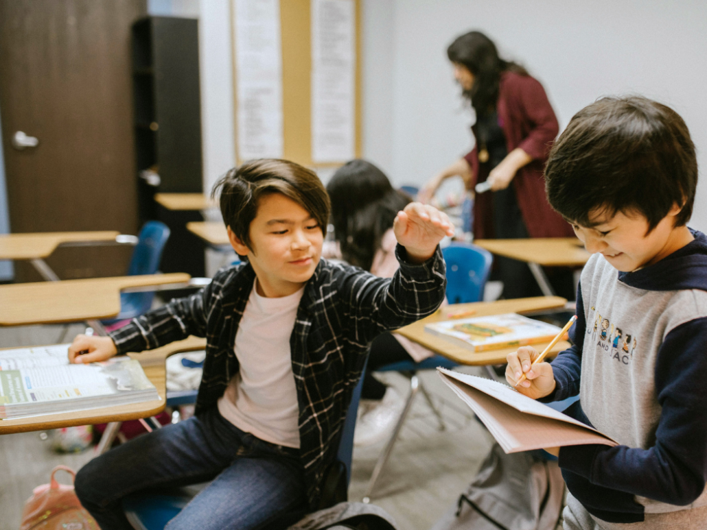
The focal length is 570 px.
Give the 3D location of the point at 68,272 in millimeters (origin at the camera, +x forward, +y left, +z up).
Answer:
(5258, 2621, -70)

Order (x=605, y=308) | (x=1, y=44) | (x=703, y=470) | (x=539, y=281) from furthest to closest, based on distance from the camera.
(x=1, y=44)
(x=539, y=281)
(x=605, y=308)
(x=703, y=470)

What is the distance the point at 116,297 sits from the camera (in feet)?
6.52

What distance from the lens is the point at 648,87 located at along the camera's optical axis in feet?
9.05

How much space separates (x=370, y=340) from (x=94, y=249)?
4766mm

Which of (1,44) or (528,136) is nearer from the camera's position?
(528,136)

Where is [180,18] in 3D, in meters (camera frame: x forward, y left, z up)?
(4.55, 1.38, 1.97)

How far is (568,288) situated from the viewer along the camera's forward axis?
2822 mm

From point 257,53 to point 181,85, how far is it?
2.32 ft

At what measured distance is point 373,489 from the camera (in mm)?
2105

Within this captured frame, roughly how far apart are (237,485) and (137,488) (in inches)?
9.9

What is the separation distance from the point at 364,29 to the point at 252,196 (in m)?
4.62

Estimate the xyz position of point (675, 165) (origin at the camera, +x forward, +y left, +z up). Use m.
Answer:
(0.74, -0.42, 0.13)

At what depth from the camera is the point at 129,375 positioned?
1.27 meters

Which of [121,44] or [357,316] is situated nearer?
[357,316]

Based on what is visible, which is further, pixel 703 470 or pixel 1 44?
pixel 1 44

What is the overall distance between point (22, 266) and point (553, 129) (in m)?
4.35

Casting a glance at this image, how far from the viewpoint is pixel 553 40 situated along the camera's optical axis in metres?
3.46

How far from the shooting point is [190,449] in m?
1.28

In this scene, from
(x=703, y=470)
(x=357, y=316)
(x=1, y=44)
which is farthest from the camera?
(x=1, y=44)

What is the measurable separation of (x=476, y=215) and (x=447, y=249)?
3.11ft

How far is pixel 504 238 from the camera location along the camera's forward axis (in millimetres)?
3076

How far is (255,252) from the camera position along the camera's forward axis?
1.27m
